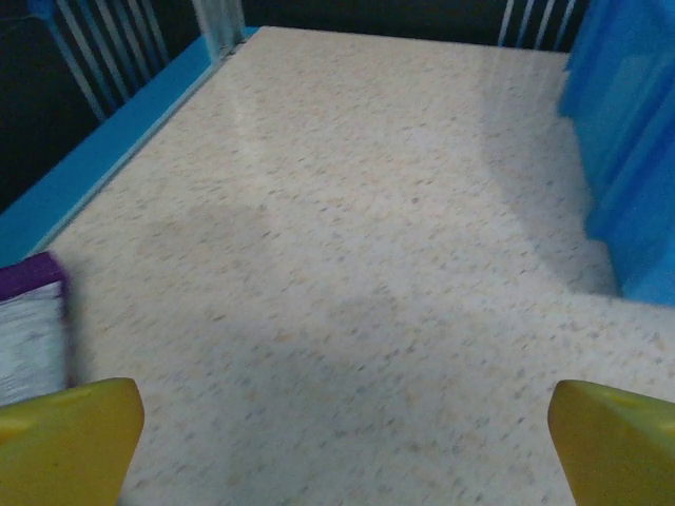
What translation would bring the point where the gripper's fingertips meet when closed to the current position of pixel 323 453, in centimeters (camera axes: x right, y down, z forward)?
(-0.7, 5.4, 8.6)

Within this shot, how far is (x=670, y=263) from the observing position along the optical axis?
6.65 inches

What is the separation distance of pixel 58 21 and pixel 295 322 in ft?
0.995

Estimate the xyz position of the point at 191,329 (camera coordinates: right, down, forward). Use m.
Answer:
(-0.079, 0.042, 0.221)

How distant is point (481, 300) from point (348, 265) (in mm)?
78

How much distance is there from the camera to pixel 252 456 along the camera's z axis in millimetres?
179

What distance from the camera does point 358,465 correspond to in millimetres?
175

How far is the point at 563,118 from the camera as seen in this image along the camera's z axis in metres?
0.331

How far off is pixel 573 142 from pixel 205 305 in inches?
11.40

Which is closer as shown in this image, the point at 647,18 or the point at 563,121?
the point at 647,18

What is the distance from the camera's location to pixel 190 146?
12.90 inches

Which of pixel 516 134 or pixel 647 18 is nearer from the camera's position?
pixel 647 18

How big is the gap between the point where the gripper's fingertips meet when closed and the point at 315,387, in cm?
11.0

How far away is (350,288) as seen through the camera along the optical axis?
9.22 inches

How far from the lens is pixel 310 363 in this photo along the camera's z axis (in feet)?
0.676

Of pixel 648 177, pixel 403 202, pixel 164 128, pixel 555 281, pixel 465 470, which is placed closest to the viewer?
pixel 465 470

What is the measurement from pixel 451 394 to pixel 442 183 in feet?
0.492

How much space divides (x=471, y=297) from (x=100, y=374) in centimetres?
19.9

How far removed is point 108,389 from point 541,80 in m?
0.414

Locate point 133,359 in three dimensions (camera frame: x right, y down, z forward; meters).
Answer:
(-0.105, 0.056, 0.211)

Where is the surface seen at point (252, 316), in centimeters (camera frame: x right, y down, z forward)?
(-4.6, 3.5, 22.5)

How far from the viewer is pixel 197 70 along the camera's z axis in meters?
0.457

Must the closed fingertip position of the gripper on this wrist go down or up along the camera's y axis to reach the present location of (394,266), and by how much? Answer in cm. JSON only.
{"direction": "up", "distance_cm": 2.6}

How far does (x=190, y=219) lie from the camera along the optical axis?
0.900 feet

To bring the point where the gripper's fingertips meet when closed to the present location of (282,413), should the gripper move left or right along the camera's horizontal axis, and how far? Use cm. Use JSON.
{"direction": "left", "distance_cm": 2.7}

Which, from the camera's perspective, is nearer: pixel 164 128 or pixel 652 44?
pixel 652 44

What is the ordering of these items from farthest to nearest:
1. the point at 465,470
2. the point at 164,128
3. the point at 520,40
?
1. the point at 520,40
2. the point at 164,128
3. the point at 465,470
